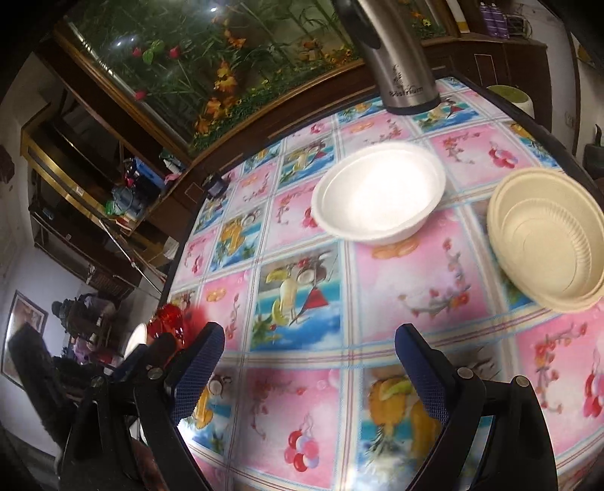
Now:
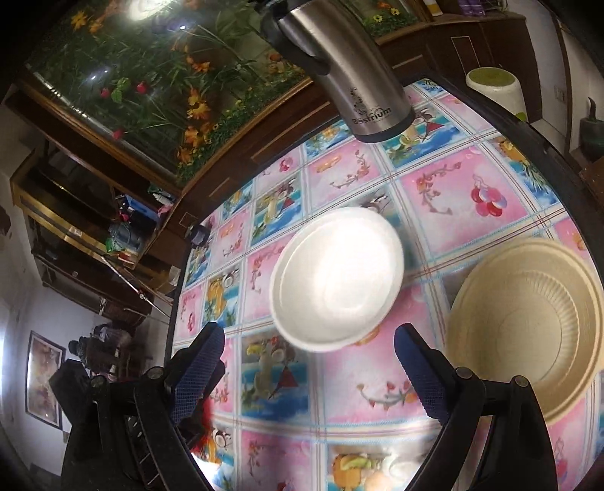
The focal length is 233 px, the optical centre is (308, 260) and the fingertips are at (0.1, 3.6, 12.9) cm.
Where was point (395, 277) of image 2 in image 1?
[435, 193]
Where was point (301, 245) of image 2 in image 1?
[343, 171]
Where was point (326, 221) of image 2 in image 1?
[368, 153]
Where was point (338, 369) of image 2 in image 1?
[377, 282]
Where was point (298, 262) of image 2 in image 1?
[340, 183]
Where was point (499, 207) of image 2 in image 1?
[512, 163]
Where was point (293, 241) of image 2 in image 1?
[333, 169]
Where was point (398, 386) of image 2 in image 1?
[441, 293]
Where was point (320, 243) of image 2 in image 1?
[362, 169]
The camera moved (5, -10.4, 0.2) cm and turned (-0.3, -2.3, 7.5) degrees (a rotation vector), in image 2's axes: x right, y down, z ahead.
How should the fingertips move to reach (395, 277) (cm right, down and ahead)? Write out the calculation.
Match in image 1: (435, 193)
Lens distortion: too large to triangulate
Estimated depth ≈ 17.8 cm
Right of the camera ≈ 7.0 cm
Down from the camera ≈ 1.4 cm
From the fingertips = (right, down, depth) − fingertips = (7.0, 1.4, 17.8) − (0.1, 3.6, 12.9) = (6.9, -2.2, 4.9) cm
If I closed now, would that point be between the fingertips? no
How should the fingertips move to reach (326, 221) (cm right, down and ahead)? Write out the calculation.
Match in image 1: (368, 153)
Lens distortion: too large to triangulate
Estimated depth ≈ 25.8 cm
Right of the camera = (x − centre x) × depth / focal length = (326 − 308) × 25.8 / 233 = 2.0 cm
Down from the camera = (y − centre y) × depth / focal length = (221 − 260) × 25.8 / 233 = -4.3 cm
From the fingertips = (right, down, depth) − fingertips = (2.0, -4.3, 25.8) − (0.1, 3.6, 12.9) = (1.9, -7.9, 12.9) cm
If I closed now, would that point be between the fingertips? no
